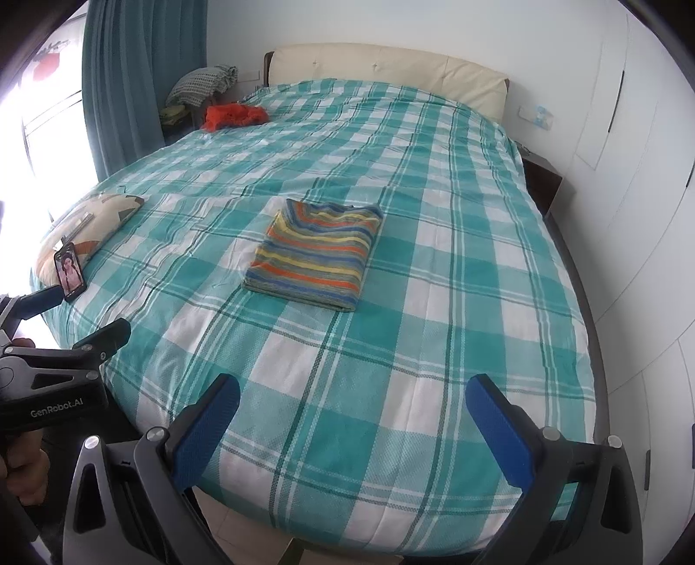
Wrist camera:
Work out how much farther the point at (402, 71) lies from the camera than the point at (479, 464) does. roughly 0.926 m
Depth reading at the point at (544, 112)? roughly 1.141 m
Work out how much farther the point at (448, 125) lies from the camera than the point at (476, 227) does. roughly 0.567 m
